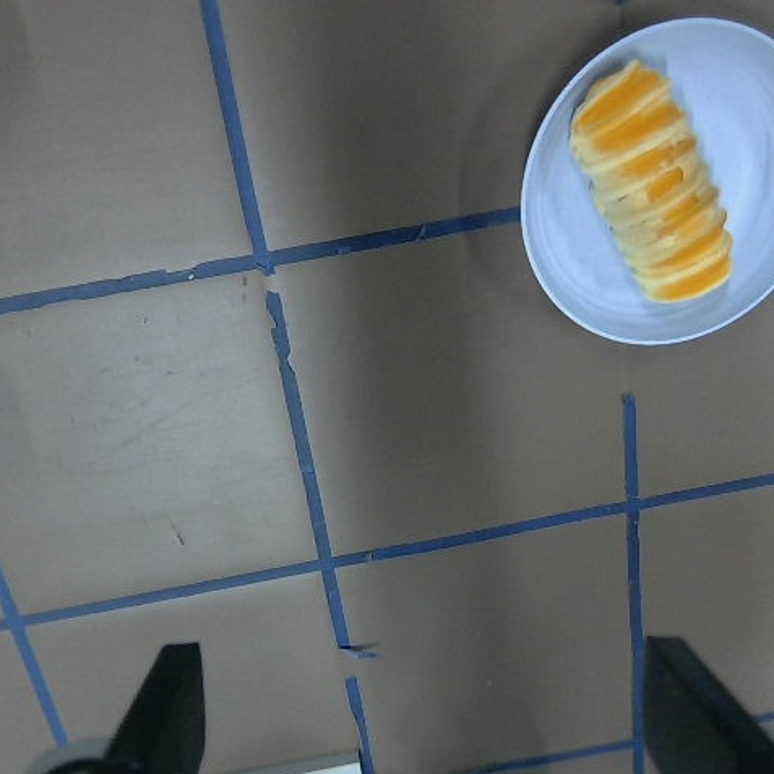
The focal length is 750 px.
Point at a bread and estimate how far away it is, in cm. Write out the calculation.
Pixel: (633, 141)
Edge pixels: (605, 79), (702, 294)
Size in the image = sqrt((702 - 605)^2 + (294 - 79)^2) = 236 px
True size: about 14.8 cm
Depth = focal length * true size / size in the image = 750 * 14.8 / 236 = 47.0 cm
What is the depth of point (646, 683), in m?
0.144
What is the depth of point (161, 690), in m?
0.126
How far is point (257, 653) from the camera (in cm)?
60.0
